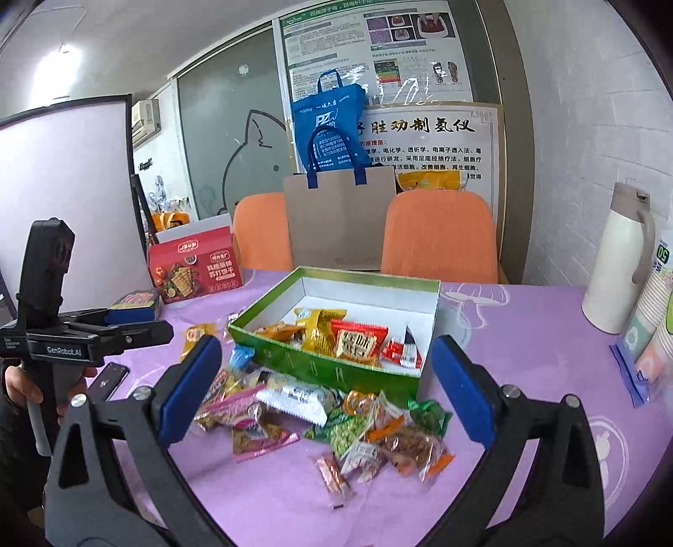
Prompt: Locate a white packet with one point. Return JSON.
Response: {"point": [299, 398]}

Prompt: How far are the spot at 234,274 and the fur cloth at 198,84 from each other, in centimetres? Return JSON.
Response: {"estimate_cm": null}

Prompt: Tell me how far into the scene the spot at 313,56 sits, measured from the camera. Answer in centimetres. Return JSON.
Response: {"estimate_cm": 88.2}

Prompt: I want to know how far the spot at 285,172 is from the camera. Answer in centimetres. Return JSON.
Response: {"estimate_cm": 124.7}

